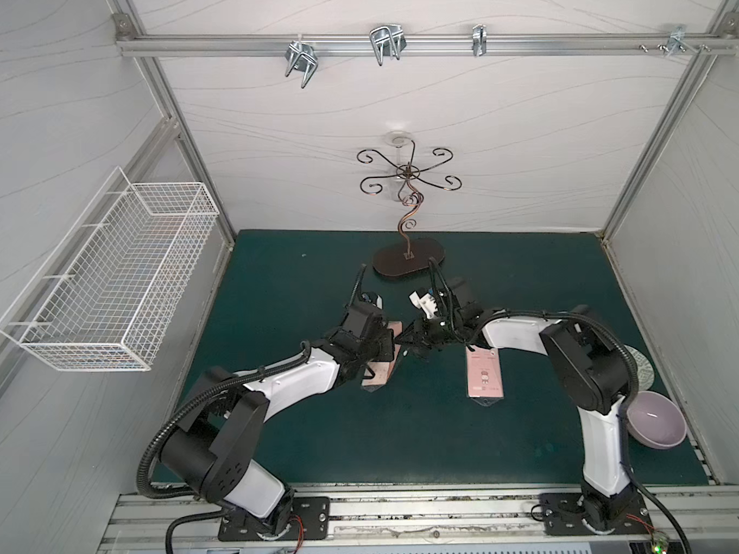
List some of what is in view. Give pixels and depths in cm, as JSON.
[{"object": "brown metal hook stand", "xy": [403, 259], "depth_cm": 115.9}]
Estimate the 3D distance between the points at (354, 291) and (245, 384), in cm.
27.5
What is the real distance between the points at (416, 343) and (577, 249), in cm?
65.7
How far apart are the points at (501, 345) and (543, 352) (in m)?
0.138
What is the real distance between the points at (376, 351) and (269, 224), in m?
0.649
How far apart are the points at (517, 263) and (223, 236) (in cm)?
90.5
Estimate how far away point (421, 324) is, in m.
0.866
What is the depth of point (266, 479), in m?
0.594
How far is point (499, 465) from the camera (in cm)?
82.6
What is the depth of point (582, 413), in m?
0.568
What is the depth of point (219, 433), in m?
0.447
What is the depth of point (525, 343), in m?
0.644
